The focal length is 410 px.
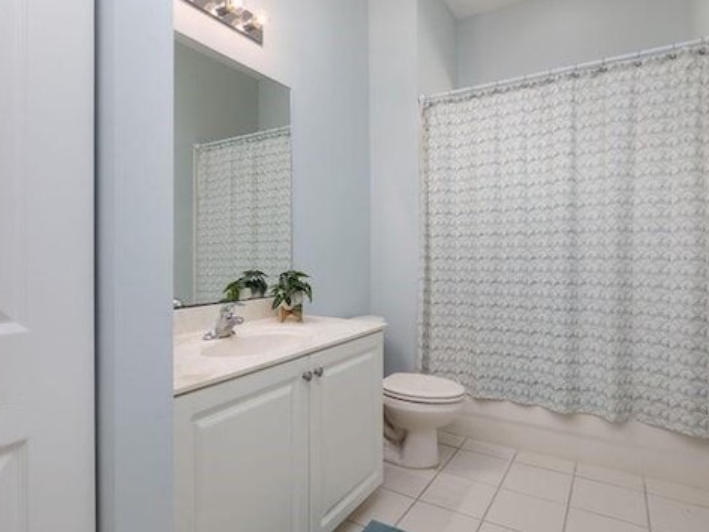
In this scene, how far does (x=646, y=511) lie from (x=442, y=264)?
1464mm

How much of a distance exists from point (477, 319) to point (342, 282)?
809mm

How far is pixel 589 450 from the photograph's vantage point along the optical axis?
2.18m

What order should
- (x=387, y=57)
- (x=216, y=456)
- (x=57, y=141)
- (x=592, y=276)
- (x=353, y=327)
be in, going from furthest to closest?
(x=387, y=57) → (x=592, y=276) → (x=353, y=327) → (x=216, y=456) → (x=57, y=141)

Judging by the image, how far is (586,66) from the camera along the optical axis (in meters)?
2.09

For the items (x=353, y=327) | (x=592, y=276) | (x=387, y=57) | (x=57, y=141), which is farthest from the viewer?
(x=387, y=57)

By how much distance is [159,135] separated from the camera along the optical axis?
2.67 feet

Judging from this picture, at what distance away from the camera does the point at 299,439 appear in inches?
52.9

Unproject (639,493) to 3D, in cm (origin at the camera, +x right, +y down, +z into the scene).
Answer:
(132, 105, 193)

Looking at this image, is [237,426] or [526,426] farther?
[526,426]

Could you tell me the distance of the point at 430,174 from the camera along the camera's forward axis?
8.30 feet

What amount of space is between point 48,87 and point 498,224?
211 cm

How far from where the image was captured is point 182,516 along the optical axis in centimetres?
99

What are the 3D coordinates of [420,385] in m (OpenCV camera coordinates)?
(0.35, 0.63, 2.18)

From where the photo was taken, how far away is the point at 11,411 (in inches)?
26.0

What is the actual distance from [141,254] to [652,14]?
3.19 meters

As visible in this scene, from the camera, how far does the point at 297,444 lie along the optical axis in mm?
1337

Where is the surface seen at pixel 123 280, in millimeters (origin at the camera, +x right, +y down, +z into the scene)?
(-421, 27, 760)

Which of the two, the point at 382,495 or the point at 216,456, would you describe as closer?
the point at 216,456

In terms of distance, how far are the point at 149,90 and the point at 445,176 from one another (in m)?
1.96

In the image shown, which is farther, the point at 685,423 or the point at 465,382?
the point at 465,382

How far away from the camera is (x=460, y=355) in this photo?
2446 mm

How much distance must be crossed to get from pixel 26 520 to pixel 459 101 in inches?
99.6
